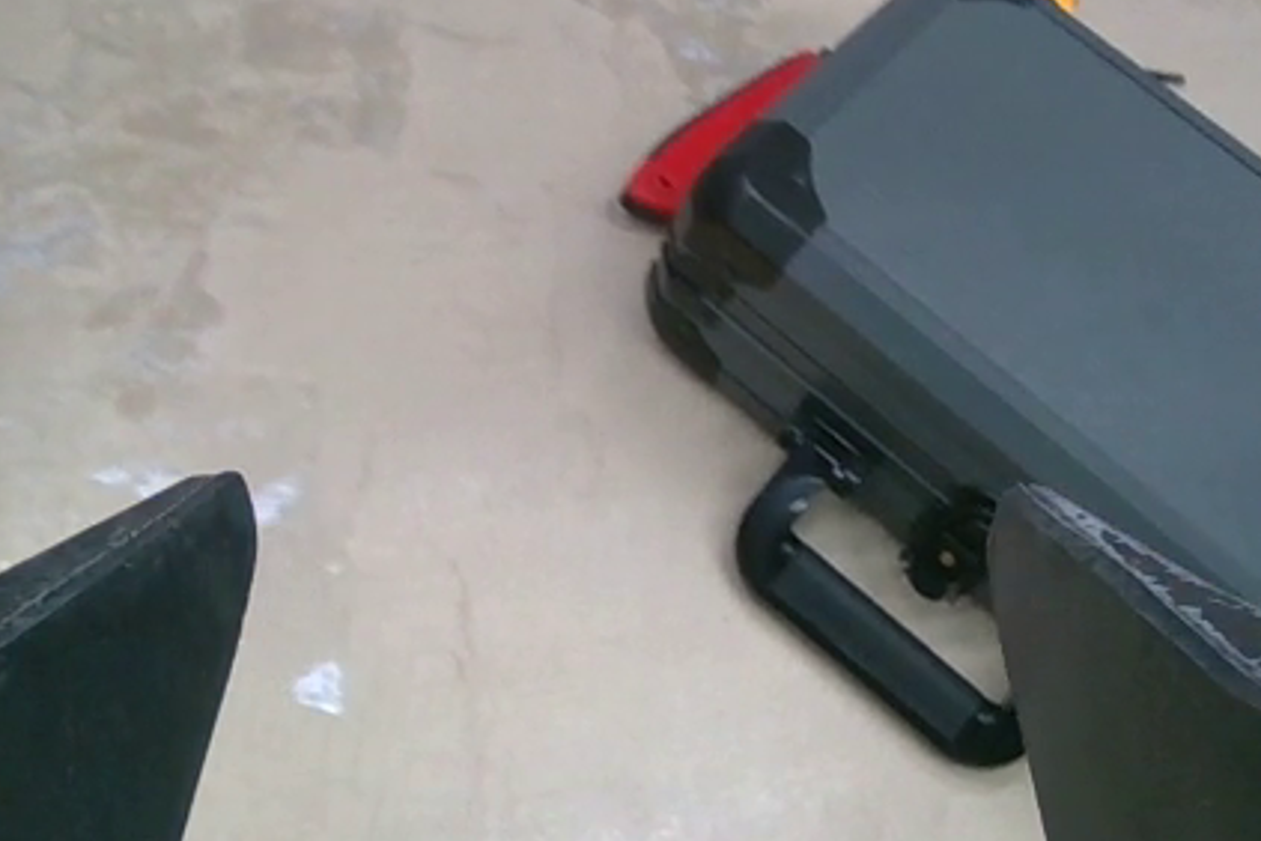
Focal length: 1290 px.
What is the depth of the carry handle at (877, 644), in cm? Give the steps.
Actual size ≈ 12.3 cm
Edges: (766, 487), (961, 762)
Apparent size = √((961 - 766)² + (762 - 487)²) = 337 px
Distance from the camera = focal length × actual size / apparent size = 1290 × 12.3 / 337 = 47.1 cm
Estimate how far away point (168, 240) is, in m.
0.51
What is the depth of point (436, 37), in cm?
59.6
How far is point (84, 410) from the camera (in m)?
0.47
